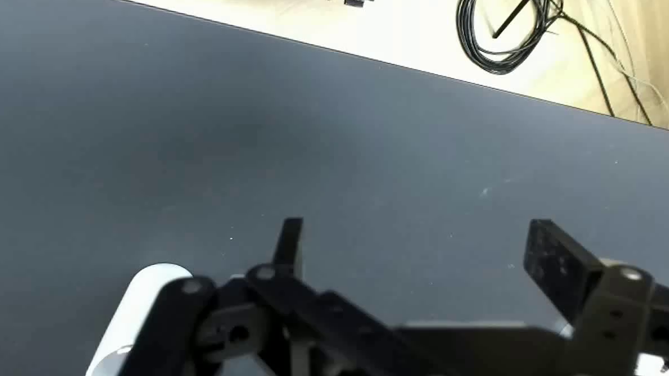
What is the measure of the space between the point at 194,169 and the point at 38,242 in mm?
163

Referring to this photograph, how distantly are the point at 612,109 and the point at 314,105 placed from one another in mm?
1935

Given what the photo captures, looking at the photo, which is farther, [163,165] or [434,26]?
[434,26]

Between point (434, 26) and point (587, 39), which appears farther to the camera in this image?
point (587, 39)

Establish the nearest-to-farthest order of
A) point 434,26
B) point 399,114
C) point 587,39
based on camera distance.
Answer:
point 399,114, point 434,26, point 587,39

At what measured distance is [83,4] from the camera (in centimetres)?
34.8

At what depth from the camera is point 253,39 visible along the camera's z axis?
390 mm

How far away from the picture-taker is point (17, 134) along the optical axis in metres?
0.37

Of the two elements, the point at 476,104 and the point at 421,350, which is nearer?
the point at 421,350

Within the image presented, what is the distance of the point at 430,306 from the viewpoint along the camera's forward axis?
0.56 m

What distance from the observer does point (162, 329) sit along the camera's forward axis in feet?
0.30

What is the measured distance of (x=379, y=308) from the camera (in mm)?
542

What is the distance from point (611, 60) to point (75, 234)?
2061mm

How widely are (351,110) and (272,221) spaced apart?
14.9 cm

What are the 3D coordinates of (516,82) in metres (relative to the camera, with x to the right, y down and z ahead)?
(0.745, -0.434, 1.681)

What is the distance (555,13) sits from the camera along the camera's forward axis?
5.272 feet

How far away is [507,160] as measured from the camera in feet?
1.66

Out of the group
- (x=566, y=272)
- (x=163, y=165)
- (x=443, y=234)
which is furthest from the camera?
(x=443, y=234)

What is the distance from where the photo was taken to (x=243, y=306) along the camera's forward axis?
0.367 ft

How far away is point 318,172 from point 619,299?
1.208ft

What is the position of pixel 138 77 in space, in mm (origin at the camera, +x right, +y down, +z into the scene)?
(-176, -100, 376)

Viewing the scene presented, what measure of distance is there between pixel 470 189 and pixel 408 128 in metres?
0.12

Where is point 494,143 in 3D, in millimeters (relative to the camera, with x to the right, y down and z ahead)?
(192, -53, 494)
